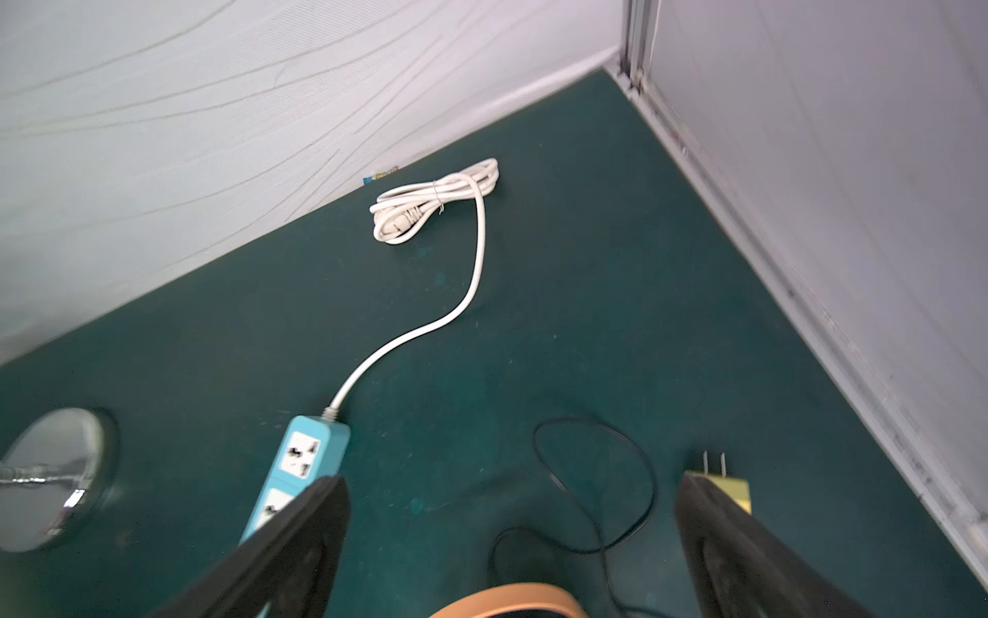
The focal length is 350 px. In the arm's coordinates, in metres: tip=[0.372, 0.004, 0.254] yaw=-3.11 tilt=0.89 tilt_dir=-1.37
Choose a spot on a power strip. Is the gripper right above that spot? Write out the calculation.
Power strip: at (304, 454)
Spot straight below the gripper: (555, 479)
Offset right in the image ≈ -0.247 m
Offset up in the image ≈ 0.018 m
Image right, in the arm's axes = (cos(yaw), sin(yaw)) = (cos(-3.11), sin(-3.11)) = (-1.000, -0.032)
Image up, in the arm's axes = (-sin(yaw), cos(yaw)) = (0.032, -1.000)
Move = offset right × image right + offset up × image up = -0.247 × (-1.000, -0.032) + 0.018 × (0.032, -1.000) = (0.248, -0.010) m
New position = tip + move = (0.372, 0.004) + (0.248, -0.010) = (0.620, -0.006) m
Distance to move = √(0.248² + (-0.010)²) = 0.248 m
Lined up (within 0.02 m)? 0.248 ≥ 0.02, so no
